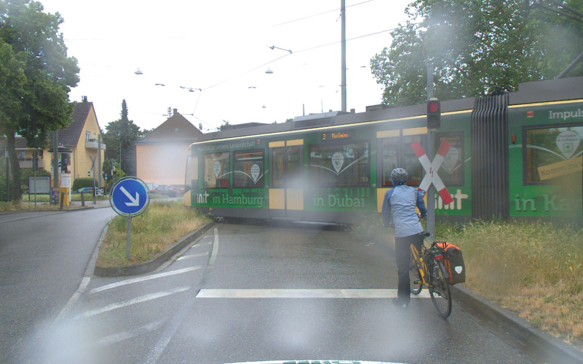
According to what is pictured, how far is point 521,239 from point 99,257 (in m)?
7.23

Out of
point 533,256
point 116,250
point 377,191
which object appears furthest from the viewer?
point 377,191

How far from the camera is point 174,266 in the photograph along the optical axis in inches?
339

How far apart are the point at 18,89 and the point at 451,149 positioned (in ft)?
66.9

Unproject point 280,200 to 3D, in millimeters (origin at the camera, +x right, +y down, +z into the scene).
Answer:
(-515, 645, 15889)

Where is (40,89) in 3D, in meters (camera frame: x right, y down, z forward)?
(-14.41, -4.83, 27.66)

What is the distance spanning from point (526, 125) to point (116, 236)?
956cm

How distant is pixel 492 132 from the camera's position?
1127 centimetres

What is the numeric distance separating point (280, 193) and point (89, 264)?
26.8ft

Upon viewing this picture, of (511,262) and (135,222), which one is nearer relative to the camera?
(511,262)

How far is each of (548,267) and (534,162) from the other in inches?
191

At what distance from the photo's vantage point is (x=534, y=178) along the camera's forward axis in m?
10.7

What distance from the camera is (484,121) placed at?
37.4 ft

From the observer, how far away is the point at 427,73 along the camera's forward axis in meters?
32.8

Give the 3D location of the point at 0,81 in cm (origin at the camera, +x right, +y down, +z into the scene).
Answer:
(-1528, -481, 2529)

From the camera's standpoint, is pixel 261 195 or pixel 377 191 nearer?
pixel 377 191

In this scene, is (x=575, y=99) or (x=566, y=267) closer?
(x=566, y=267)

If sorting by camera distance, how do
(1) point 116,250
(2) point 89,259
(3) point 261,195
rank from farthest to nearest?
(3) point 261,195
(1) point 116,250
(2) point 89,259

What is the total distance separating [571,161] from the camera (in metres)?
10.5

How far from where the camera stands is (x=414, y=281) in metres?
6.04

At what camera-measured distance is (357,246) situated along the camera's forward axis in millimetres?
10455

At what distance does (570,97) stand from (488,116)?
1694mm

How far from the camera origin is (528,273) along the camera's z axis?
668 centimetres
